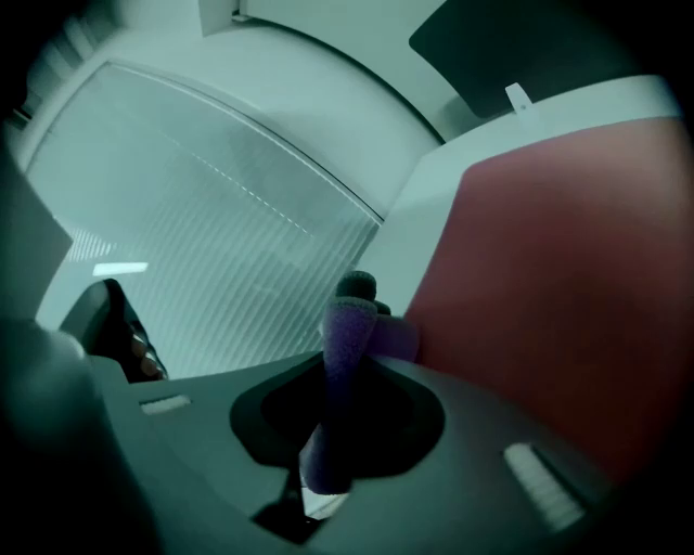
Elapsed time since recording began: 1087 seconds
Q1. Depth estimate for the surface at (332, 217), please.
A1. 39.1 cm

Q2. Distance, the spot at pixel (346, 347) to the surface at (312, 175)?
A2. 39.7 cm

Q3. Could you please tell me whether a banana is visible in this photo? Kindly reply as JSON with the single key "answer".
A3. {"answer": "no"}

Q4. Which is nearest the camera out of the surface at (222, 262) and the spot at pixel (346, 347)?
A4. the spot at pixel (346, 347)

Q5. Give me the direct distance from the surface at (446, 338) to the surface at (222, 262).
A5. 40.7 cm

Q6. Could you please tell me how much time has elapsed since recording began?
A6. 1087 seconds have elapsed since recording began.

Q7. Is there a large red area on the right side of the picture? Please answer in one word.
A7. Yes

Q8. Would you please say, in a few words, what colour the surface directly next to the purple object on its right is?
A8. Red

